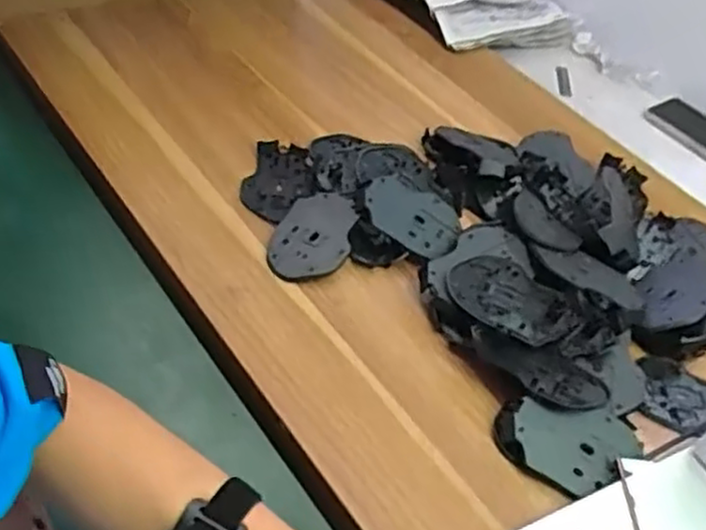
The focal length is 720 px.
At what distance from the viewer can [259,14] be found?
1000 millimetres

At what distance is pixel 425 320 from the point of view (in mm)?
663

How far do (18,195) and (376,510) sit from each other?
48.8 centimetres

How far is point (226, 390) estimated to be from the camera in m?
0.60

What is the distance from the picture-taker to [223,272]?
65.1 centimetres

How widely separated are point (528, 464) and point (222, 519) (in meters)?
0.28

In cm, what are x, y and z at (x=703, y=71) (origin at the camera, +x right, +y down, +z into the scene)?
(57.3, -31.7, 125.7)

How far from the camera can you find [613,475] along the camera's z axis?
22.43 inches

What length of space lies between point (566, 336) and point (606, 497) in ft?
0.48

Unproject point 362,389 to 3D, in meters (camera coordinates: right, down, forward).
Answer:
(0.008, 0.104, 0.606)

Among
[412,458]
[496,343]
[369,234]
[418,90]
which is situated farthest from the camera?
[418,90]

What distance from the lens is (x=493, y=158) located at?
80.8 centimetres

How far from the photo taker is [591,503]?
541mm

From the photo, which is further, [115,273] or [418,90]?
[418,90]

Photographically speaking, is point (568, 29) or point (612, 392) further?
point (568, 29)

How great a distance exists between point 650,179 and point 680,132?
0.22 meters

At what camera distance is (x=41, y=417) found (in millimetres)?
371

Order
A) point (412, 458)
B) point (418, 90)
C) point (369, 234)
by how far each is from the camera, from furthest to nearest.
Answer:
point (418, 90) > point (369, 234) > point (412, 458)

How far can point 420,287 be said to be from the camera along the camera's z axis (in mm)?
678

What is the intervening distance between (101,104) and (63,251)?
0.22m

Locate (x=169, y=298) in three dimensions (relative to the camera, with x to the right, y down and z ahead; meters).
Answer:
(-0.167, 0.030, 0.645)

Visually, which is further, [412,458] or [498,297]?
[498,297]

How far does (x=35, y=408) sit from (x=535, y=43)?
0.96m
